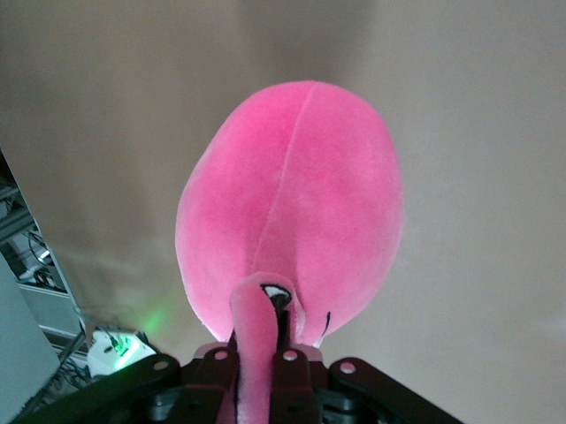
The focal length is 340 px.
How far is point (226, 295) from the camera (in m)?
0.155
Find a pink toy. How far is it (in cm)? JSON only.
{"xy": [292, 203], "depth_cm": 16.2}
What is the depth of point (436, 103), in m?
0.430
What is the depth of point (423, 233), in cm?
52.8
